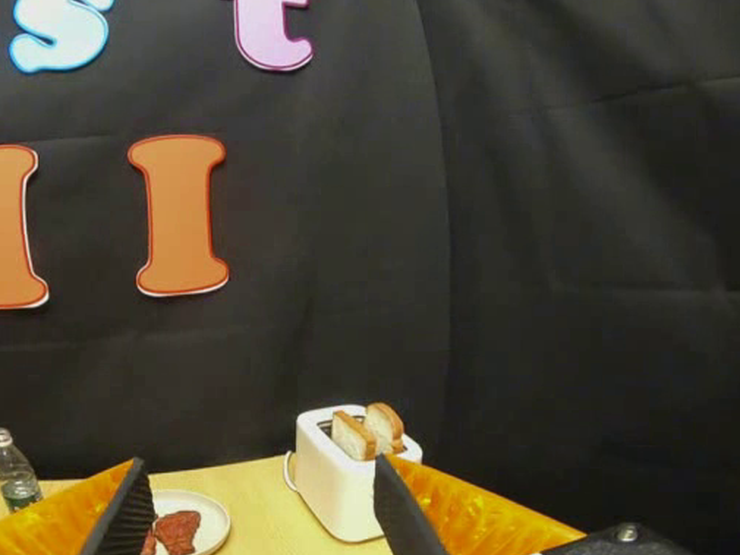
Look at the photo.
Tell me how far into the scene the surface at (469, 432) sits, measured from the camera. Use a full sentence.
In camera coordinates, the surface at (469, 432) has a depth of 973 millimetres.
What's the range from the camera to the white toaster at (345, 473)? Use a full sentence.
Measured from the camera, the white toaster at (345, 473) is 539 millimetres away.
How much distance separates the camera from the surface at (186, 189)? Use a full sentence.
From where the picture was taken, the surface at (186, 189) is about 752 millimetres away.
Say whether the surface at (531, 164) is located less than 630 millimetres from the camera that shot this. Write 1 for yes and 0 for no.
0
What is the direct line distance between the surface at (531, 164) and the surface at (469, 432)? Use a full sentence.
Measured in 3D, the distance from the surface at (531, 164) to the surface at (469, 432) is 633 millimetres.
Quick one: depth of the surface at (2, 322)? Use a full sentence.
From the viewpoint of this photo, the surface at (2, 322) is 618 millimetres away.
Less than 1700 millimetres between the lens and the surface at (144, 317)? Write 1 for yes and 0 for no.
1
